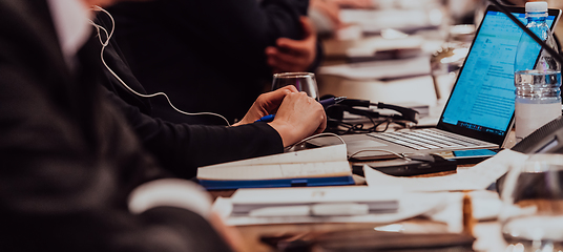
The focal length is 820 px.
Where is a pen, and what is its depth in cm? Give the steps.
Location: (321, 102)
Edges: (254, 121), (345, 98)
Span in pixels = √((345 - 254)² + (121 - 98)²) = 94 px
True span ≈ 15.1 cm
Depth = focal length · true span / span in pixels = 820 · 15.1 / 94 = 131.7 cm
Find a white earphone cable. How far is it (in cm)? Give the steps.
Location: (122, 82)
Edges: (90, 23), (230, 125)
Span in pixels = √((230 - 90)² + (125 - 23)²) = 173 px
True span ≈ 26.3 cm
Depth = focal length · true span / span in pixels = 820 · 26.3 / 173 = 124.7 cm
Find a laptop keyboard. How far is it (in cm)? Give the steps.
Location: (425, 140)
Edges: (370, 134), (480, 144)
Span in pixels = √((480 - 370)² + (144 - 134)²) = 110 px
True span ≈ 16.8 cm
Depth = focal length · true span / span in pixels = 820 · 16.8 / 110 = 125.2 cm
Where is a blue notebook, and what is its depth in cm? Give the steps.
Location: (282, 170)
Edges: (197, 177), (349, 164)
Span in pixels = √((349 - 197)² + (177 - 164)²) = 153 px
True span ≈ 19.1 cm
Depth = focal length · true span / span in pixels = 820 · 19.1 / 153 = 102.4 cm
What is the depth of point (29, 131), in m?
0.749
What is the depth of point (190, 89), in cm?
175.7
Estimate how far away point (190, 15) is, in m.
1.731
